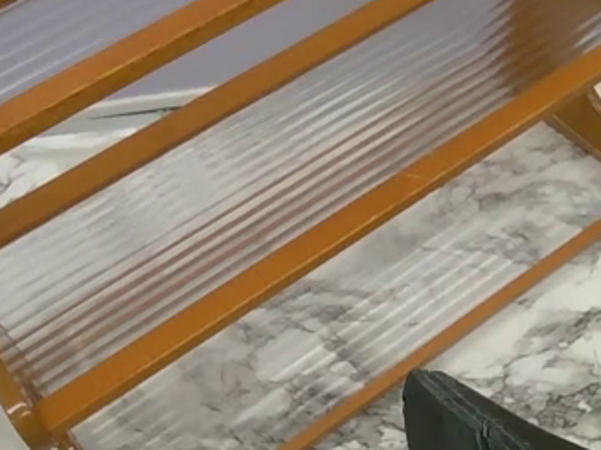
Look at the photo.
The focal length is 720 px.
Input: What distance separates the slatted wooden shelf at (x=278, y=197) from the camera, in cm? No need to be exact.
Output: about 61 cm
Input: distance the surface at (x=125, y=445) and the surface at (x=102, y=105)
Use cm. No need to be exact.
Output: about 34 cm
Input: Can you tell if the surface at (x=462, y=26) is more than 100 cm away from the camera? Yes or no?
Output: no
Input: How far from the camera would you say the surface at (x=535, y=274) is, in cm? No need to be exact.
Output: about 53 cm
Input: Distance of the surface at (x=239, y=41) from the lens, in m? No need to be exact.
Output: about 0.63 m
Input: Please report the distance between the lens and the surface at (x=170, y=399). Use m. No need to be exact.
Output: about 0.51 m
